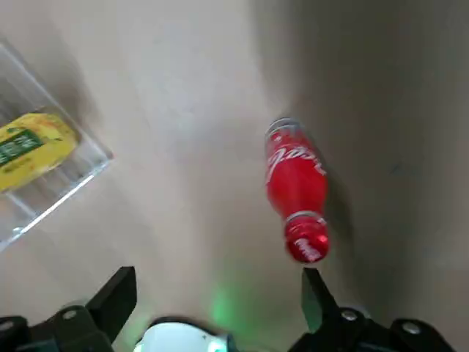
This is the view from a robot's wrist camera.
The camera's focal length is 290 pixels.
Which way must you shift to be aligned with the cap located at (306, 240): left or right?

right

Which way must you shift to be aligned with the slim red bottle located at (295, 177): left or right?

right

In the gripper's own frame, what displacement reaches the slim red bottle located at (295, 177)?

5.3 cm to the right; 4.4 cm up; 7.1 cm forward

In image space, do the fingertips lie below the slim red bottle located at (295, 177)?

yes

